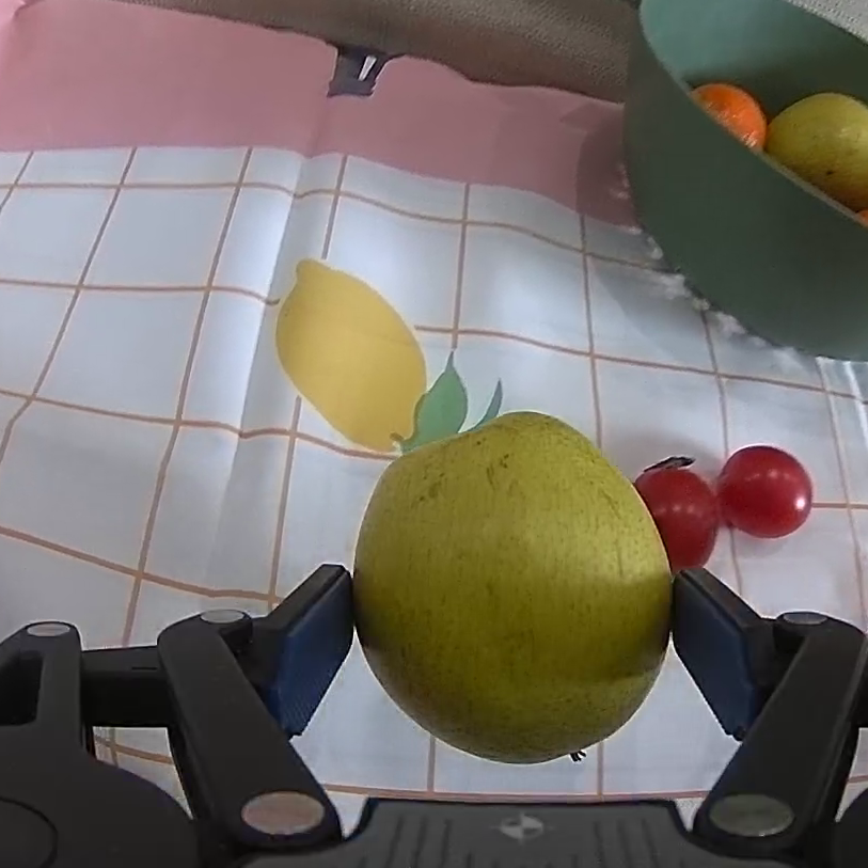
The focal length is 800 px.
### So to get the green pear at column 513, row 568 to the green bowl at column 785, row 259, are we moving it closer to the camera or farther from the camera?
farther

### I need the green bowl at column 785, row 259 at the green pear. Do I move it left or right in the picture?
left

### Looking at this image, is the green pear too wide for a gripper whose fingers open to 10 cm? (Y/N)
N

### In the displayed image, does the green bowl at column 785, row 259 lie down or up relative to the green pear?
up

